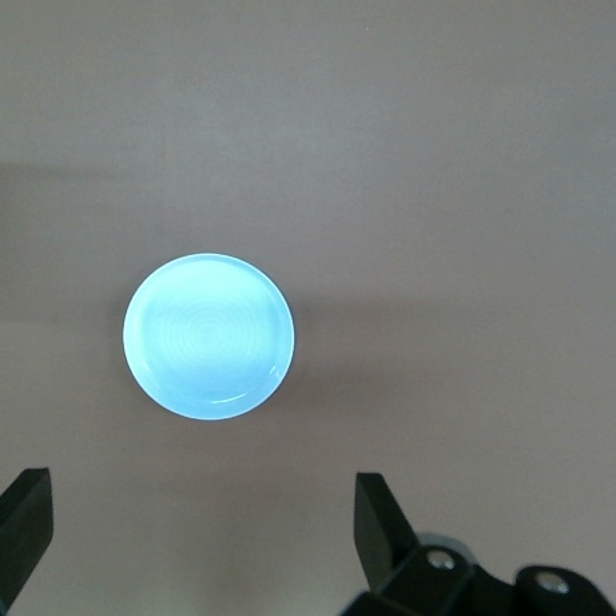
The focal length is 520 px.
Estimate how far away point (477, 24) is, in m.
0.52
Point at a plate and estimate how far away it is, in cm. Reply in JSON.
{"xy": [207, 325], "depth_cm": 57.6}
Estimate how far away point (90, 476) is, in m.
0.61
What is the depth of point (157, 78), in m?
0.54
